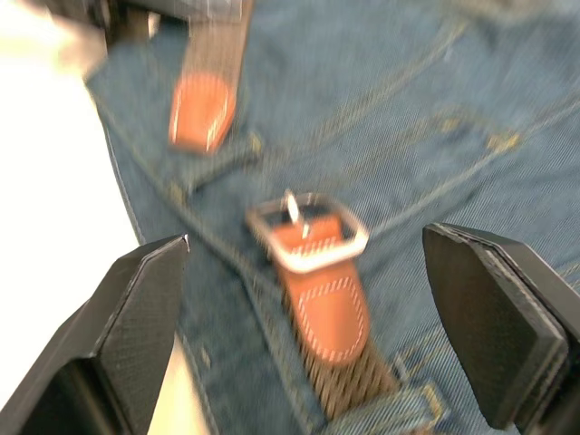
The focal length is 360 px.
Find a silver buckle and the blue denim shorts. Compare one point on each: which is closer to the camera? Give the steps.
Silver buckle: at (299, 263), depth ≈ 14.5 cm
Blue denim shorts: at (421, 112), depth ≈ 21.4 cm
Compare the depths: 14.5 < 21.4
Closer: silver buckle
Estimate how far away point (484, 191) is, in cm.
18.5
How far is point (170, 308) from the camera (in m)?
0.087
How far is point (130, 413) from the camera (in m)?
0.064
